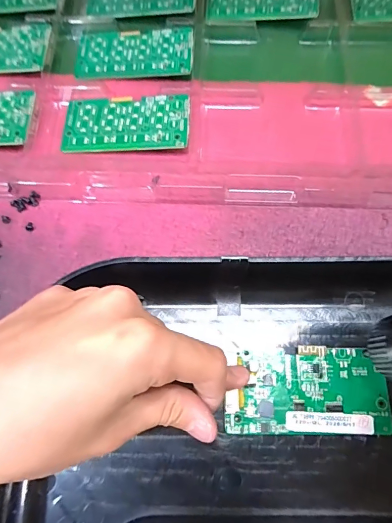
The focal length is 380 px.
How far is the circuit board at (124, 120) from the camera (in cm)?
28.4
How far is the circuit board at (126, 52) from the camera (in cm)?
30.8
